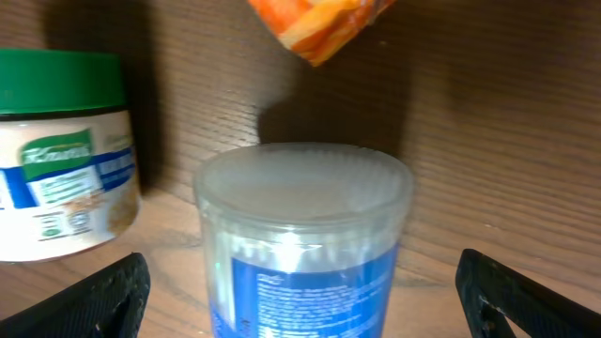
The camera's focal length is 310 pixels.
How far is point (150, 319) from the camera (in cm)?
21.1
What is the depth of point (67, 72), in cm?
11.5
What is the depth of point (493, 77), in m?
0.133
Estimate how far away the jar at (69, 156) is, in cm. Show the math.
Physical size ≈ 8.2 cm
Opposite edges: (69, 52), (69, 253)
Apparent size = 253 - 52 = 201 px
Distance from the camera = focal length · physical size / apparent size = 310 · 8.2 / 201 = 12.6 cm
